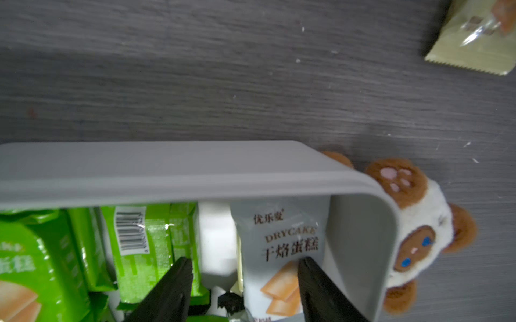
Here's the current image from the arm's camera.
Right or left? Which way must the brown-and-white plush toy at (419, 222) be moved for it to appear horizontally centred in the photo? Left
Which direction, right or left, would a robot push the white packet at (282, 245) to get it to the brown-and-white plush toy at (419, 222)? Right
